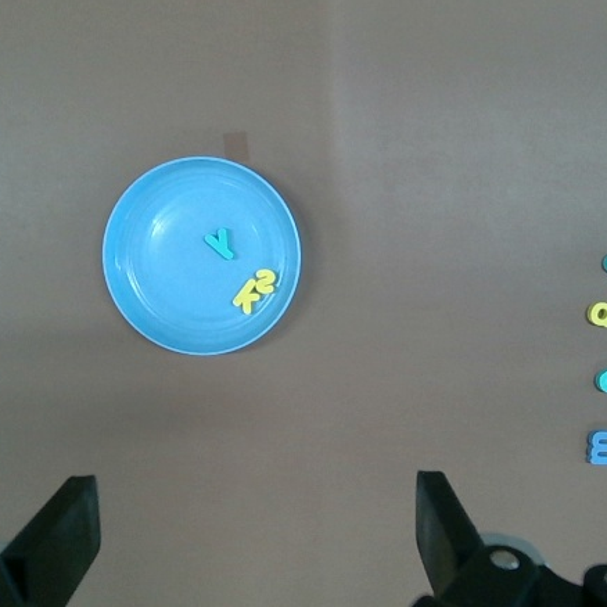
Grasp planning: width of the blue plate near (x=173, y=277)?
20 centimetres

